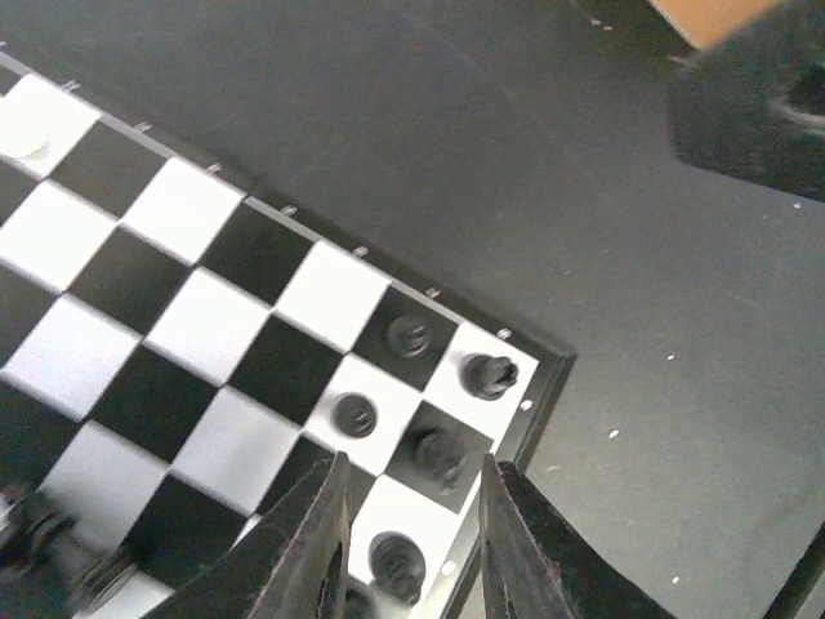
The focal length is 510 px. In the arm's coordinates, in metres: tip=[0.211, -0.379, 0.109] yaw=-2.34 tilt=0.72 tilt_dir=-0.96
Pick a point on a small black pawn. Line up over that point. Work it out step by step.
Small black pawn: pixel (487, 377)
Spot straight below the gripper: (380, 469)
Error right in the picture: about 0.034 m
Error up in the picture: about 0.031 m
Picture right, in the arm's axes = (cos(yaw), sin(yaw)) = (cos(-2.34), sin(-2.34)) = (-0.696, -0.718)
Picture up, in the arm's axes = (-sin(yaw), cos(yaw)) = (0.718, -0.696)
Move = error right * picture right + error up * picture up = 0.034 * (-0.696, -0.718) + 0.031 * (0.718, -0.696) = (-0.001, -0.046) m
New position = tip + move = (0.211, -0.379) + (-0.001, -0.046) = (0.210, -0.425) m
Distance to move = sqrt((-0.001)^2 + (-0.046)^2) = 0.046 m
Already lined up (within 0.02 m)? 0.046 >= 0.02, so no
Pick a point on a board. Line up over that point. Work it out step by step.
Board: pixel (194, 321)
Spot straight below the gripper: (380, 469)
Error right in the picture: about -0.068 m
Error up in the picture: about 0.050 m
Picture right, in the arm's axes = (cos(yaw), sin(yaw)) = (cos(-2.34), sin(-2.34)) = (-0.696, -0.718)
Picture up, in the arm's axes = (-sin(yaw), cos(yaw)) = (0.718, -0.696)
Move = error right * picture right + error up * picture up = -0.068 * (-0.696, -0.718) + 0.050 * (0.718, -0.696) = (0.083, 0.014) m
New position = tip + move = (0.211, -0.379) + (0.083, 0.014) = (0.294, -0.365) m
Distance to move = sqrt(0.083^2 + 0.014^2) = 0.084 m
Already lined up (within 0.02 m)? 0.084 >= 0.02, so no
